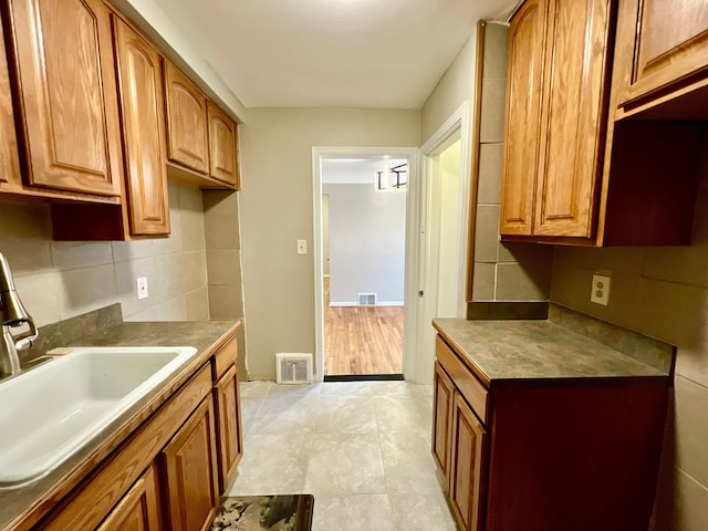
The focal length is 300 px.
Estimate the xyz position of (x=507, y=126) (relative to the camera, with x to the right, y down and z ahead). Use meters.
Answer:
(0.71, -0.65, 1.40)

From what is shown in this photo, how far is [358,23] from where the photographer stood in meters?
1.40

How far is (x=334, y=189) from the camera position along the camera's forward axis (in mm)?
5285

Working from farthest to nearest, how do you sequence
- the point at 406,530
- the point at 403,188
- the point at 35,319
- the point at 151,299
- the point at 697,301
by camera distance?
the point at 403,188, the point at 151,299, the point at 406,530, the point at 35,319, the point at 697,301

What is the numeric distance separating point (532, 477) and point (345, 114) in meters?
2.41

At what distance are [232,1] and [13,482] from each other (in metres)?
1.67

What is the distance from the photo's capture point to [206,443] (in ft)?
4.09

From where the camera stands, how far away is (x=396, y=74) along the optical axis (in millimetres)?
1853

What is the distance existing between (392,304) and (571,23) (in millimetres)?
4767

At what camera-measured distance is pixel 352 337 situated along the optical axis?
3.84 meters

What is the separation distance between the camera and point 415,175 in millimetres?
2389

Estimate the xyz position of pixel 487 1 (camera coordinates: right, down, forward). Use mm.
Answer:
(565, -1117, 1278)

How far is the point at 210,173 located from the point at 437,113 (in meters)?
1.51

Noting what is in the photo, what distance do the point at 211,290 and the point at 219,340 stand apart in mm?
1270

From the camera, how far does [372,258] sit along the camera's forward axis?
5.45 metres

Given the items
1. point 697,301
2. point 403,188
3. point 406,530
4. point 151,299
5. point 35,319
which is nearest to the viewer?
point 697,301

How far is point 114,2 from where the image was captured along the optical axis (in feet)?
3.66

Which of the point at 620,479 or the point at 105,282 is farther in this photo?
the point at 105,282

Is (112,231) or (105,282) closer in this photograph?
(112,231)

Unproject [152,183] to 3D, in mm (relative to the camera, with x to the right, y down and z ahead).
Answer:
(-892, -364, 1334)

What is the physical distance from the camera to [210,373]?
50.9 inches

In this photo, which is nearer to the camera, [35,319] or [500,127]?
[35,319]

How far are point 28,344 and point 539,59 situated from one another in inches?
83.2
